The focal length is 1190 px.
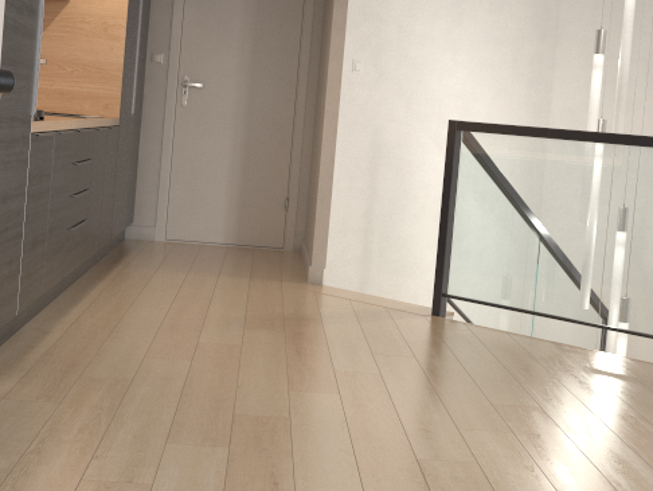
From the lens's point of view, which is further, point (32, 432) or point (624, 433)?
point (624, 433)

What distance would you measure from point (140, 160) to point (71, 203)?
2.75m

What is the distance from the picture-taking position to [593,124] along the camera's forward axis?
21.9 ft

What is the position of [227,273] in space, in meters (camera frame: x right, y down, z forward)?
(-0.58, 0.16, 7.03)

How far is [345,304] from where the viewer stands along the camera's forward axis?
6234 mm

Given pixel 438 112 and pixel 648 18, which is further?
pixel 648 18

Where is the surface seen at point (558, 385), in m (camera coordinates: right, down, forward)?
(0.90, 0.54, 4.66)

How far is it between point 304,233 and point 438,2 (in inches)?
79.1

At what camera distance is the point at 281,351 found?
4.88 metres

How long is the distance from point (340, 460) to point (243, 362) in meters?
1.26

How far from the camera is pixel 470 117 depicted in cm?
772

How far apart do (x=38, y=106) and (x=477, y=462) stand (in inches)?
173

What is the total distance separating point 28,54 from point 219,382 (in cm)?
137

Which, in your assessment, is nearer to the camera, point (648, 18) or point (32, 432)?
point (32, 432)

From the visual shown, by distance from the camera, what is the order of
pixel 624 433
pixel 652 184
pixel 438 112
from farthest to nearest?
1. pixel 438 112
2. pixel 652 184
3. pixel 624 433

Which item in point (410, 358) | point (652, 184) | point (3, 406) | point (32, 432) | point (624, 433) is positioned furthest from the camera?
point (652, 184)

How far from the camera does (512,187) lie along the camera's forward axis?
579 cm

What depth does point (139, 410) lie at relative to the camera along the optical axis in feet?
12.4

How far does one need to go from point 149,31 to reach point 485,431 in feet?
16.9

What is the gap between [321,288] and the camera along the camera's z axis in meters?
6.73

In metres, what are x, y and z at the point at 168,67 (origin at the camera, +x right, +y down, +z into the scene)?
(-1.10, -1.23, 8.26)

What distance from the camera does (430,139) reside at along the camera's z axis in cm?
743

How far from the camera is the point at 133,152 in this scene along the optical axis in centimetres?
800
